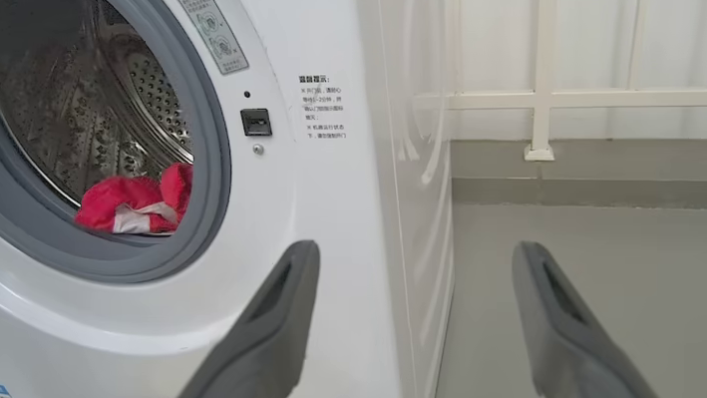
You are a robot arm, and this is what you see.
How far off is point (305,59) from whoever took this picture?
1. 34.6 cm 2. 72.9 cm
1.

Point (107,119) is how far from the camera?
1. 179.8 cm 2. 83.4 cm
2.

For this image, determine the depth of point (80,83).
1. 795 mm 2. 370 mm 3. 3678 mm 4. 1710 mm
1.

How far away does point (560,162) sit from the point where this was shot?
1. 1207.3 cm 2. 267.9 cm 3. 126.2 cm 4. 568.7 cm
3.

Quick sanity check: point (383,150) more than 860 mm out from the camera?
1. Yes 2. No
2.

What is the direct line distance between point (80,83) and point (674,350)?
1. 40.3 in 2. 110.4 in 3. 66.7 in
1.

